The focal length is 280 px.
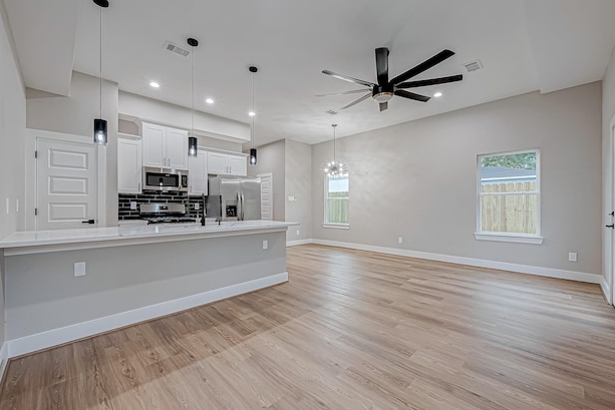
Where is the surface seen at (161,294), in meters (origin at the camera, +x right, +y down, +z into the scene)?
(-1.56, 0.95, 2.97)

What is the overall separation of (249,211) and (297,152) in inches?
99.3

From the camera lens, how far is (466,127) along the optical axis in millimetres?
5315

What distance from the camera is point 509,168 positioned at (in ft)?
16.1

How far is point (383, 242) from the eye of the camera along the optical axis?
21.8ft

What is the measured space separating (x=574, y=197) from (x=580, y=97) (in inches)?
59.7

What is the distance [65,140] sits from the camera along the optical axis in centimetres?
384

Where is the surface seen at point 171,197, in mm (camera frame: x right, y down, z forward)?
(-2841, -148, 5792)

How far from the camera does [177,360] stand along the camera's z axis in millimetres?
2138

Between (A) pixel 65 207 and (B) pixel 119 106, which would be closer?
(A) pixel 65 207

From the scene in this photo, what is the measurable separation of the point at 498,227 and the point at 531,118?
1.92 m

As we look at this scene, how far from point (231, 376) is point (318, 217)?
638cm

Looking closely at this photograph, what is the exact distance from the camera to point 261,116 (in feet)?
19.2

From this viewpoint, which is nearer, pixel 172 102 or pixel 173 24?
pixel 173 24

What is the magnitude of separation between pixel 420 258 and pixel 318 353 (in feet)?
14.4

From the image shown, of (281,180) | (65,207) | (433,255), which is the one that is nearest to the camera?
(65,207)

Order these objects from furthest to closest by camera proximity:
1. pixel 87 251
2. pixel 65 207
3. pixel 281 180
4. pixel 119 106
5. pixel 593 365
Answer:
pixel 281 180 → pixel 119 106 → pixel 65 207 → pixel 87 251 → pixel 593 365

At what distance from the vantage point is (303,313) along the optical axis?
3.02m

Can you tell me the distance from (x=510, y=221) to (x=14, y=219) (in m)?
6.88

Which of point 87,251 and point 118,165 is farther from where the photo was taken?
point 118,165

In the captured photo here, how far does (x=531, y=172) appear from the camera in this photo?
184 inches

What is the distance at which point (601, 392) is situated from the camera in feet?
5.75

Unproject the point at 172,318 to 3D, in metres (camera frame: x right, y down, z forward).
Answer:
(-1.42, 1.19, 2.91)
